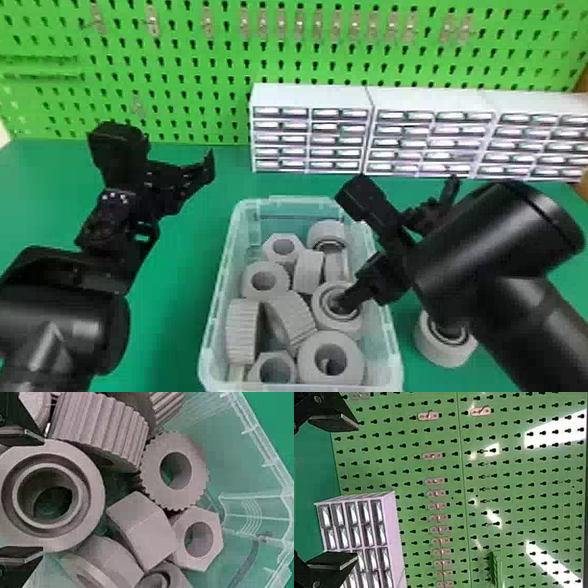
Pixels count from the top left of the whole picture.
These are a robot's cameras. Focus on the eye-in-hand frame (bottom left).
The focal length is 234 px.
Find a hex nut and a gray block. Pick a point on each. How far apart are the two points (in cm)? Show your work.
Hex nut: pixel (197, 552), depth ≈ 34.2 cm
Gray block: pixel (145, 527), depth ≈ 25.3 cm
Offset in the image plane ≈ 9.1 cm
Depth offset = 34.2 − 25.3 = 8.9 cm
Distance = √(offset in the image plane² + depth offset²) = √(9.1² + 8.9²) = 12.7 cm
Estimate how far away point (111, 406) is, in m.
0.216
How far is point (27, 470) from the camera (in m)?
0.193
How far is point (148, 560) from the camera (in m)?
0.254
